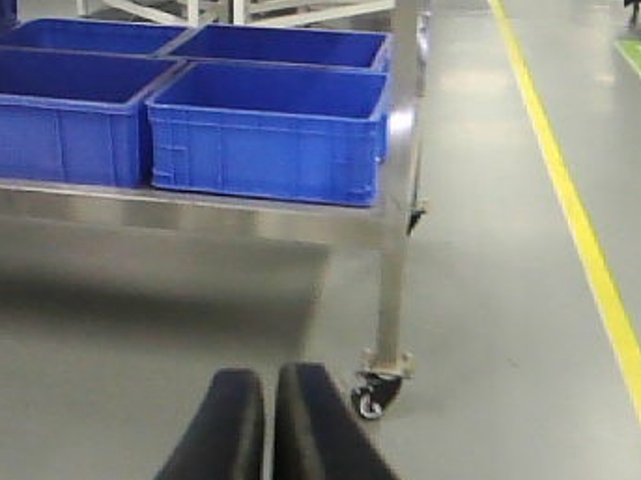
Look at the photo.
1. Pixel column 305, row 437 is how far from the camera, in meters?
0.098 meters.
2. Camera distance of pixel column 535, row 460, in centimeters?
160.9 centimeters.
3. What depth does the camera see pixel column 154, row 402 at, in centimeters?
171.3 centimeters.
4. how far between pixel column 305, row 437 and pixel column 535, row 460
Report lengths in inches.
62.8 inches.
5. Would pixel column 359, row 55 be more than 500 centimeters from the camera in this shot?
No.
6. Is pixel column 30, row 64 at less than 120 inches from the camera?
Yes.
